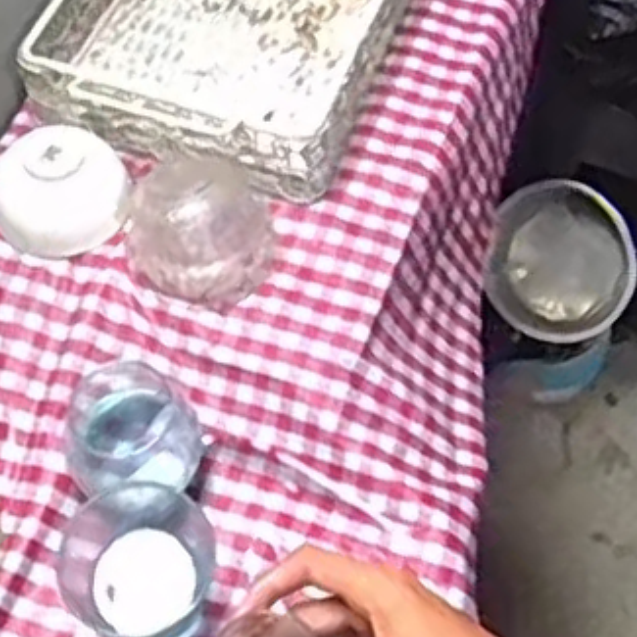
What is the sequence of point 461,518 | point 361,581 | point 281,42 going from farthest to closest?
point 281,42, point 461,518, point 361,581

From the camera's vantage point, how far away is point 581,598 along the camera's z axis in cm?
155.6

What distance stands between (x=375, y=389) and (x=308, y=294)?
8.8 centimetres

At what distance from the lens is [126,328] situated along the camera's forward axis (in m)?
0.885

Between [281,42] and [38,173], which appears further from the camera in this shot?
[281,42]

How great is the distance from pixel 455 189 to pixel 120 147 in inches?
11.15

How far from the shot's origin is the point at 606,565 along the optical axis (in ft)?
5.202

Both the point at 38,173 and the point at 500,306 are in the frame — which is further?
the point at 500,306

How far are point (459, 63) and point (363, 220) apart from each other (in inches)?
7.29

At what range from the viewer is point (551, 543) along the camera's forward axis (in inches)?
62.52

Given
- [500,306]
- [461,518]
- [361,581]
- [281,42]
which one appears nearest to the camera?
[361,581]

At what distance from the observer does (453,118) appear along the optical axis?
3.208 feet

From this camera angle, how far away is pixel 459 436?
900 mm

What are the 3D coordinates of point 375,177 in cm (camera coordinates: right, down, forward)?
(4.6, -11.4, 94.2)

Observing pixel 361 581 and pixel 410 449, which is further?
pixel 410 449

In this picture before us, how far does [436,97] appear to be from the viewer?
38.55 inches

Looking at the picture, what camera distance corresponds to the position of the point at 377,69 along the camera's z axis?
1.006m

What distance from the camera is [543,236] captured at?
159.9 centimetres

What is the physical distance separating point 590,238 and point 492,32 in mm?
628

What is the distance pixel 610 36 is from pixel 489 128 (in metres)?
0.324

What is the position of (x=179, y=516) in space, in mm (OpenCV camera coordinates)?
(-89, 126, 758)

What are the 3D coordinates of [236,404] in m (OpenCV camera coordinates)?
(-0.061, 0.063, 0.866)

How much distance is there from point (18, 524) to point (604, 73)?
34.46 inches
